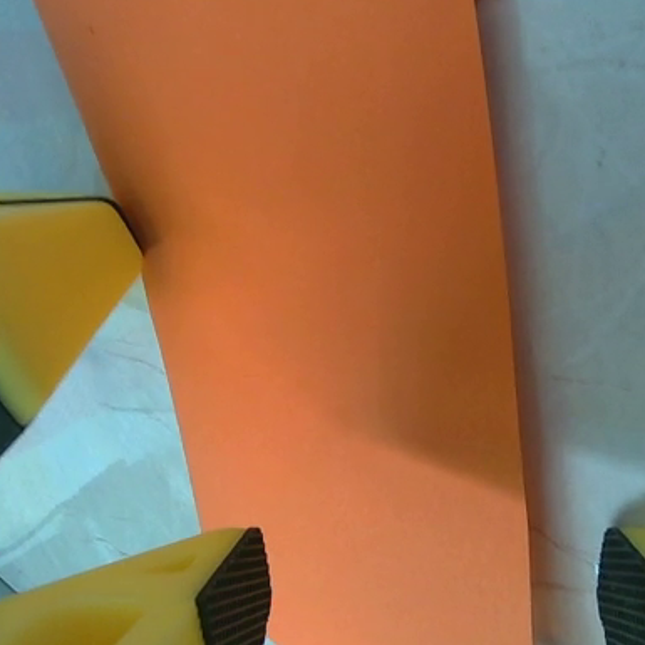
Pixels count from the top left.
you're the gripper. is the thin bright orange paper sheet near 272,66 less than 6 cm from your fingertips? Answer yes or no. no
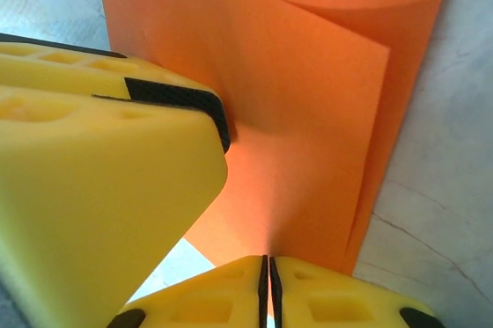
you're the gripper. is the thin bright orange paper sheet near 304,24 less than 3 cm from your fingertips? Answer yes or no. no
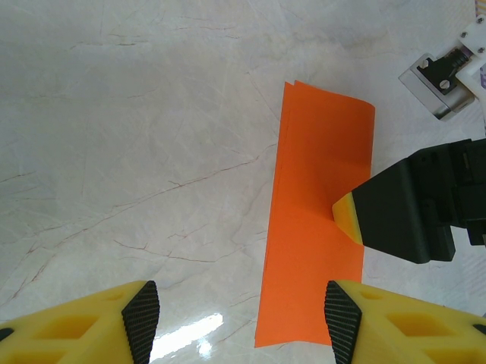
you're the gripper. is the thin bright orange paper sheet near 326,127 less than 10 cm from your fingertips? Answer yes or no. no
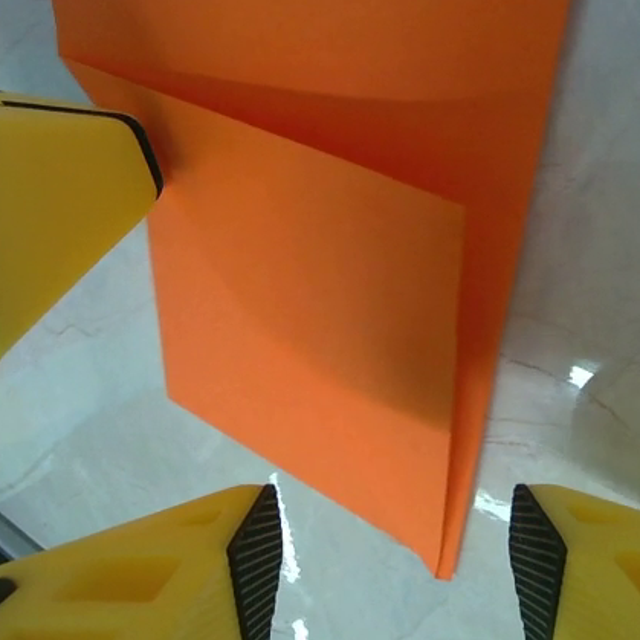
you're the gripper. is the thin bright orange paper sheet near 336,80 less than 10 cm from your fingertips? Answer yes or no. yes
